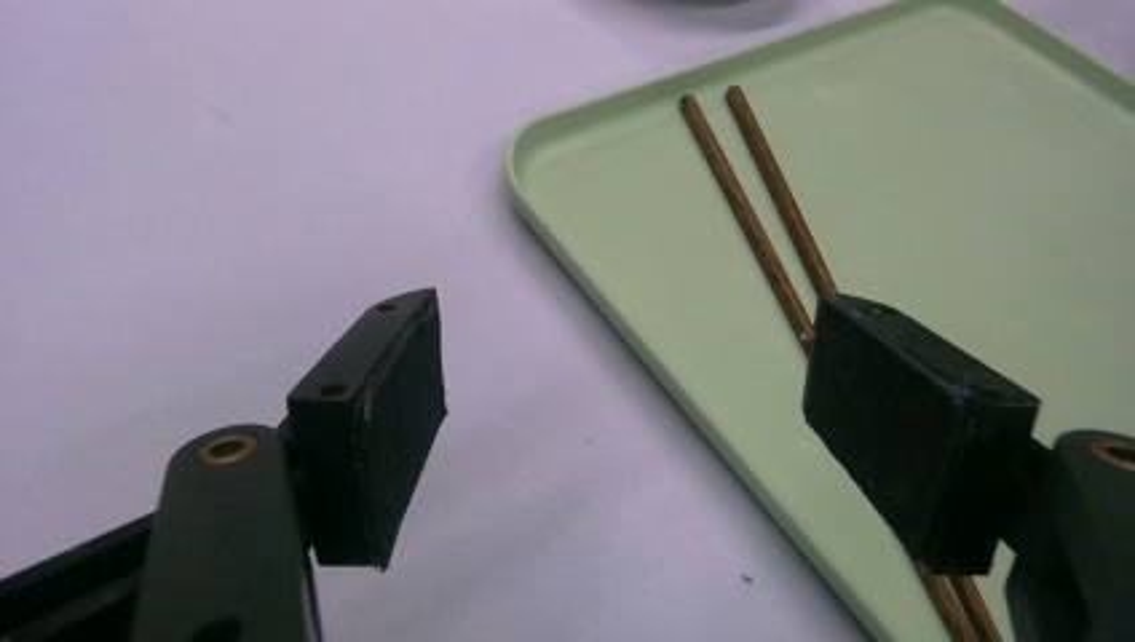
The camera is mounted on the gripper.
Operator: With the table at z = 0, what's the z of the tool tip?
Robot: 6.8 cm.
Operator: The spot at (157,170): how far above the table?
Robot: 0.0 cm.
